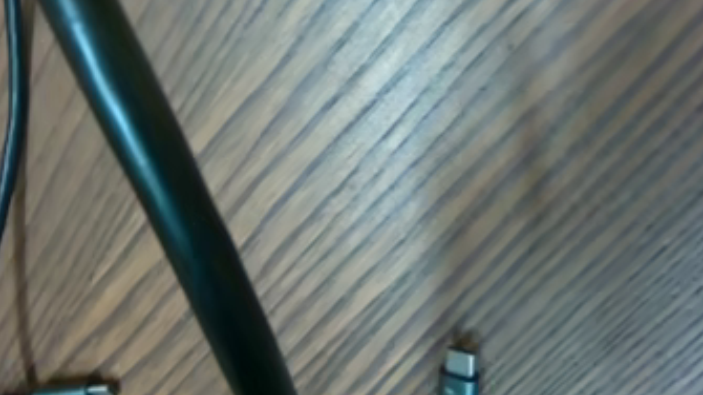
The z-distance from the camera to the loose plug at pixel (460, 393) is 20 centimetres.
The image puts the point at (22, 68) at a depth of 21 centimetres.
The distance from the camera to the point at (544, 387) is 19 centimetres.
